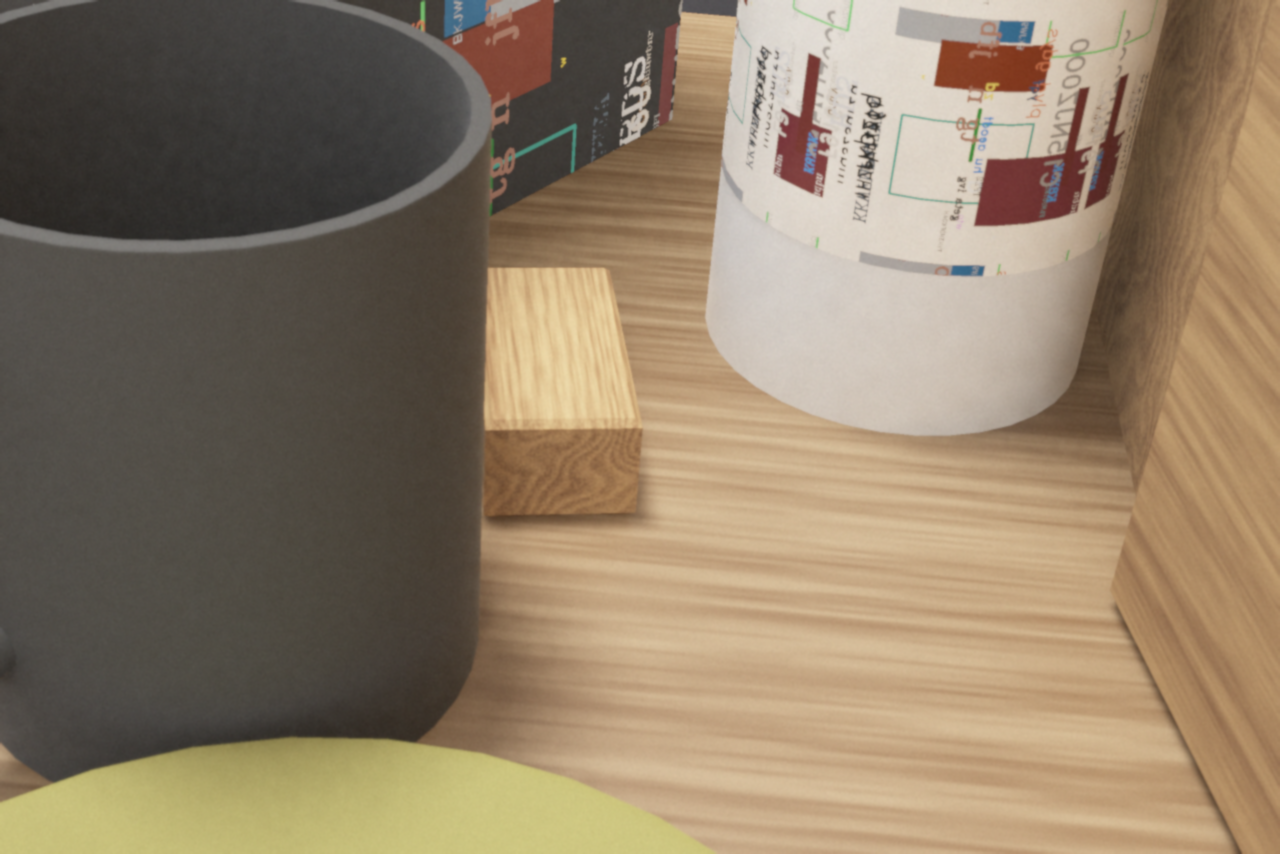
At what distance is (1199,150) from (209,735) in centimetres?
22.0

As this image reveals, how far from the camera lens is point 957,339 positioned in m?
0.380

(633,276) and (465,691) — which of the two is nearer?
(465,691)

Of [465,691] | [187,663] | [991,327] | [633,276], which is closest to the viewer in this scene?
[187,663]

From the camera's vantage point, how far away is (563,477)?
35.5 centimetres

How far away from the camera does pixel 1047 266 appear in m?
0.376

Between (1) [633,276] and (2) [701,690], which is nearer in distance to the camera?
(2) [701,690]

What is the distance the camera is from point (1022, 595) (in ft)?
1.153

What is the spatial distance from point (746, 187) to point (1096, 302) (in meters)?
0.107

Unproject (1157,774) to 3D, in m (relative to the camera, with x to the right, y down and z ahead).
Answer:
(0.090, 0.060, 0.314)

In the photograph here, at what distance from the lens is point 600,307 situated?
0.383 meters

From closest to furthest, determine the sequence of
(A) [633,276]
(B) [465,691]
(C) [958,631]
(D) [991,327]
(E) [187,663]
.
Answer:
(E) [187,663] < (B) [465,691] < (C) [958,631] < (D) [991,327] < (A) [633,276]

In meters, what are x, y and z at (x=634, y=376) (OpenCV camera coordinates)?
(-0.001, -0.011, 0.405)

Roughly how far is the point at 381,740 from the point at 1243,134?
0.168 meters

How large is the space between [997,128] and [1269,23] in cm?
5.4

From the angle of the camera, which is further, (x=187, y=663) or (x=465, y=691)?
(x=465, y=691)

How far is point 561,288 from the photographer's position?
38.8 cm

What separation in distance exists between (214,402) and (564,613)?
0.353 ft

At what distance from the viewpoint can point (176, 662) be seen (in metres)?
0.272

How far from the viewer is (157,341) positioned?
0.787 ft

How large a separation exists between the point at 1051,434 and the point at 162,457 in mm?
214

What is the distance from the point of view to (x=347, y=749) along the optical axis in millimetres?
277

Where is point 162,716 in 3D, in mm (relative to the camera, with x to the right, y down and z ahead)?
(-73, 44, 279)
